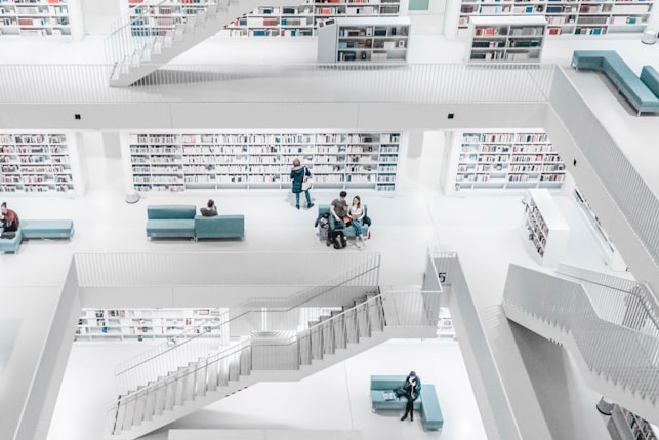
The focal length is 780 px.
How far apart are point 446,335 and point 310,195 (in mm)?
4320

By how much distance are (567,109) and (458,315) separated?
12.9 ft

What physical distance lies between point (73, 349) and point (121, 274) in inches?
137

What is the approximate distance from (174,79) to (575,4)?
8203 millimetres

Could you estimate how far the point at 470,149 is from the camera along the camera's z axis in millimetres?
16370

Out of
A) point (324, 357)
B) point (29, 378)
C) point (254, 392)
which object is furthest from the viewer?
point (254, 392)

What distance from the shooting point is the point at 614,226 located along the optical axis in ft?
37.9

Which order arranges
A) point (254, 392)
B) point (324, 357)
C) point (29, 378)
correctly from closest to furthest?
point (29, 378)
point (324, 357)
point (254, 392)

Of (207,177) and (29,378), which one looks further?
(207,177)

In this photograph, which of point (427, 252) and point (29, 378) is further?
point (427, 252)

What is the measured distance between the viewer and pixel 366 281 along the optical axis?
14.3 m

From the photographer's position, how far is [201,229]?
581 inches

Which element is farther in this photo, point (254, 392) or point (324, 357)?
point (254, 392)

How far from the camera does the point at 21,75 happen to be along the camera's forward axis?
526 inches

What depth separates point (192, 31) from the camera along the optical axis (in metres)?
13.2

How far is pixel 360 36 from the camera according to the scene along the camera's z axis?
14759 mm

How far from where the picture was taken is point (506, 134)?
16.4 metres

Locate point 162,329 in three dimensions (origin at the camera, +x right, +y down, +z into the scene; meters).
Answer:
(-3.63, 2.38, 16.67)

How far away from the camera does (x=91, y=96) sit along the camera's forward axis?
13.5 meters

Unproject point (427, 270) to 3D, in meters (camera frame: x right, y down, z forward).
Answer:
(1.70, 0.87, 13.63)

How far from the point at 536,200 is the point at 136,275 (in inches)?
297

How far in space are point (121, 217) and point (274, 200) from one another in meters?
3.20

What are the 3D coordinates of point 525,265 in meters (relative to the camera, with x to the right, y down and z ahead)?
(3.55, 0.82, 14.42)
